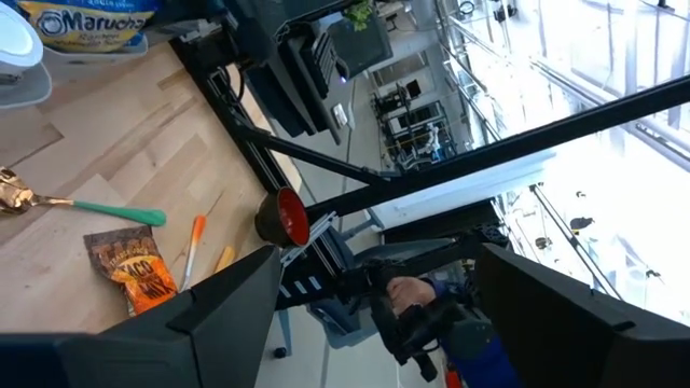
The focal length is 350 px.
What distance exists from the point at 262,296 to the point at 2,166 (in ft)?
1.059

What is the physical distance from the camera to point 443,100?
477.8cm

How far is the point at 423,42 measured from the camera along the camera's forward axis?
460.7 cm

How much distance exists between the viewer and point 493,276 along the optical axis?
0.313 feet

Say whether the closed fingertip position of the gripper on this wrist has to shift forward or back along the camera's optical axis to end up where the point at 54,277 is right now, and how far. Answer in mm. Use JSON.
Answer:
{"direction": "forward", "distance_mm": 187}

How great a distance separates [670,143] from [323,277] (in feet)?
11.405

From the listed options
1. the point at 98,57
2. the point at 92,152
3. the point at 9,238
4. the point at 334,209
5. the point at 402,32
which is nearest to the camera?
the point at 9,238

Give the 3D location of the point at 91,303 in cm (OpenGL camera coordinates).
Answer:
(-23.6, -9.7, -31.7)

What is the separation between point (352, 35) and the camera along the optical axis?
6.608 feet

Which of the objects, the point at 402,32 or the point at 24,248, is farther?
the point at 402,32

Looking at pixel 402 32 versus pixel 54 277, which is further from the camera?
pixel 402 32

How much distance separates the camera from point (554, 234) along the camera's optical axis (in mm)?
4321

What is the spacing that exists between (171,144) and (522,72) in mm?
4683

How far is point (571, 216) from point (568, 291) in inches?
191.55

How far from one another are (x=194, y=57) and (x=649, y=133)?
382.2 cm

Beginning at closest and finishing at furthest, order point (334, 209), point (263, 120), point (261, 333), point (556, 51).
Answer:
point (261, 333)
point (334, 209)
point (263, 120)
point (556, 51)

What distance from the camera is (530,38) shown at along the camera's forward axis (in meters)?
4.183

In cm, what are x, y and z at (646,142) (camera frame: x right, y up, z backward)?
(261.0, 47.8, -302.2)

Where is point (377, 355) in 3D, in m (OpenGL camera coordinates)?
(0.294, -1.558, -3.436)

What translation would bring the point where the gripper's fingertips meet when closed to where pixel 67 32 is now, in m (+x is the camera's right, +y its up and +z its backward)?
(-0.231, 0.149, -0.162)

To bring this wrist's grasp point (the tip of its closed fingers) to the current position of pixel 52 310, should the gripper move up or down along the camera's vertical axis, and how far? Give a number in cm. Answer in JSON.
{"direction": "down", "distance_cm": 7.5}

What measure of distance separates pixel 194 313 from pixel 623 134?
4.375 metres

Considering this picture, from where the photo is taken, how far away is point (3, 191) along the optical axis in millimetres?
273

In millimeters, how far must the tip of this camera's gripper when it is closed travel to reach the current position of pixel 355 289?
789

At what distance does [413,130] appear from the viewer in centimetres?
489.1

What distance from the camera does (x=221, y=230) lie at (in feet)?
1.735

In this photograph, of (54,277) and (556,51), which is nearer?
(54,277)
